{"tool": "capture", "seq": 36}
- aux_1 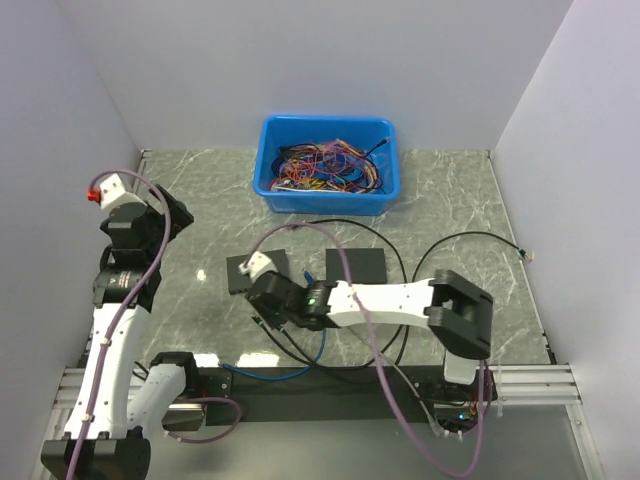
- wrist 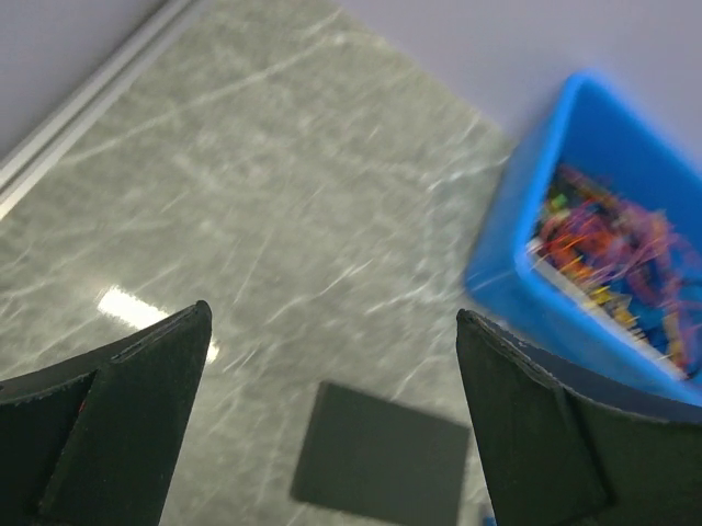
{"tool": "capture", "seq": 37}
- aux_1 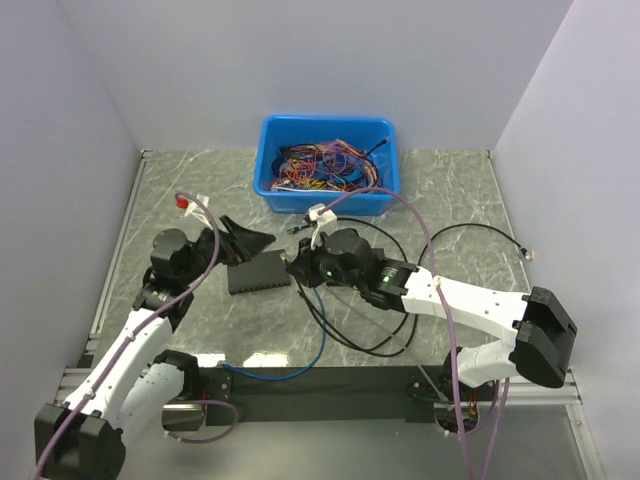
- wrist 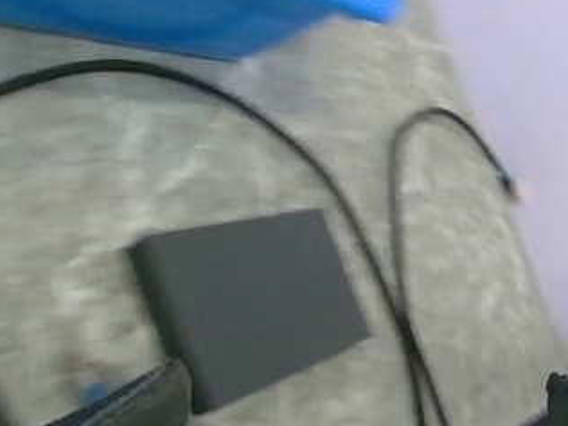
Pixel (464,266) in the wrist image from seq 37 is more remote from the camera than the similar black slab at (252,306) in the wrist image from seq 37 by twenty-six centimetres.
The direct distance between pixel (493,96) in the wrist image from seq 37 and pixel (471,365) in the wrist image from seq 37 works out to thirty-six centimetres.
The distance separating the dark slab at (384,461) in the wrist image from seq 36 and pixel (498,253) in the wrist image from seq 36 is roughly twenty-two centimetres.
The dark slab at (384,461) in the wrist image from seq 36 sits thirty-eight centimetres from the camera.
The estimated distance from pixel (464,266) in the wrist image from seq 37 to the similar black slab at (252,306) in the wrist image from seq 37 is thirty-two centimetres.
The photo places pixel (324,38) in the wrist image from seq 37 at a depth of sixty-five centimetres.
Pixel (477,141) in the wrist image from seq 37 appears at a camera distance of eighty centimetres.
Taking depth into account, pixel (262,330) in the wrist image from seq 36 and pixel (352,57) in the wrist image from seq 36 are thirty-five centimetres apart.
